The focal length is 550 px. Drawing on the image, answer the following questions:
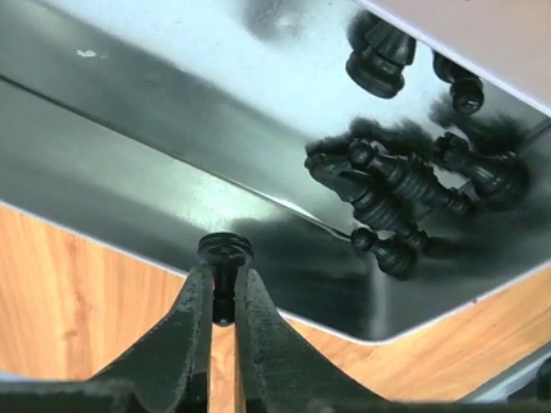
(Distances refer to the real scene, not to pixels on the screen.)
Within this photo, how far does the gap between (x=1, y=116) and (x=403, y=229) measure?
0.14 m

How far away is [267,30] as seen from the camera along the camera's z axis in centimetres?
16.5

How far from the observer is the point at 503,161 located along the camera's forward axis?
7.21 inches

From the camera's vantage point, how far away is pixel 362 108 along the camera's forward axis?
0.608 ft

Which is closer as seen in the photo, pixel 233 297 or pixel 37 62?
pixel 233 297

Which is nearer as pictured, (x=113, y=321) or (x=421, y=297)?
(x=421, y=297)

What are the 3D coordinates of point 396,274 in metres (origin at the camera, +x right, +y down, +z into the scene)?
(0.046, 0.026, 0.215)

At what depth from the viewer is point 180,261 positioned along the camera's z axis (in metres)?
0.18

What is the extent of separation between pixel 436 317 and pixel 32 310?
0.26 m

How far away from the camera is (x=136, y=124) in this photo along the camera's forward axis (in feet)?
0.65

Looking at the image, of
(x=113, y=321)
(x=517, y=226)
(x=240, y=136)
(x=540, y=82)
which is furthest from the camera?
(x=113, y=321)

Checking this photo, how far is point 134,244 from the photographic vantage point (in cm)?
17.9

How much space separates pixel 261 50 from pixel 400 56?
0.04m

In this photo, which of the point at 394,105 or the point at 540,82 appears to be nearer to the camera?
the point at 540,82

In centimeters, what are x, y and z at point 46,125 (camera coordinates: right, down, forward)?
(-8.0, -2.8, 18.6)

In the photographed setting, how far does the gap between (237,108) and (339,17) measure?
0.05m

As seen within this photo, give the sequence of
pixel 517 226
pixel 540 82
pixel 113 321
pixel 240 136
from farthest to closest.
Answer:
pixel 113 321 → pixel 240 136 → pixel 517 226 → pixel 540 82

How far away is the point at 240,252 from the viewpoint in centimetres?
15.3

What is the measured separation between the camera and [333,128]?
0.634ft

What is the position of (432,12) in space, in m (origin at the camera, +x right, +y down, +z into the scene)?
(0.031, -0.039, 0.114)

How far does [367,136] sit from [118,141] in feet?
0.29

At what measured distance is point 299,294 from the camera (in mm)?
204

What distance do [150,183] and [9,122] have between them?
51 millimetres
